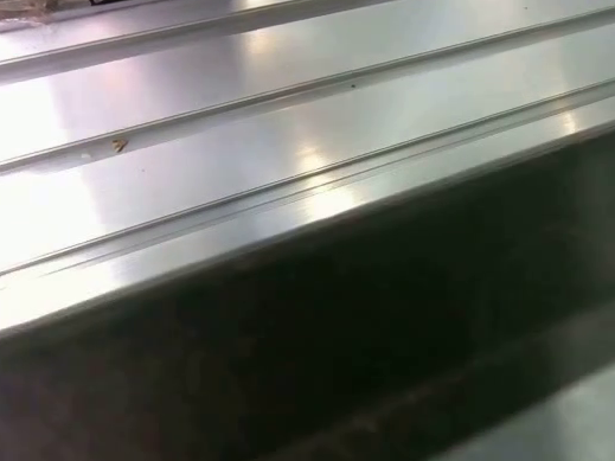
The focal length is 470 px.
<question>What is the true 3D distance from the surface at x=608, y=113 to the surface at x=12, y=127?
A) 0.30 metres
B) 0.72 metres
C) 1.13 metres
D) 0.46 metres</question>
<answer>A)</answer>
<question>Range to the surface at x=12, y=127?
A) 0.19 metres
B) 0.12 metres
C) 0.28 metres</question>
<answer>A)</answer>
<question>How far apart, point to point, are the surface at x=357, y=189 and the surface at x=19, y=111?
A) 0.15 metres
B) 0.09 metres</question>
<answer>A)</answer>
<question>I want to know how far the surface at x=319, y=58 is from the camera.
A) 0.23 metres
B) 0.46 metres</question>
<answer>A)</answer>
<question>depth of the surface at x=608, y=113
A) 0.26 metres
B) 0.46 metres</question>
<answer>A)</answer>
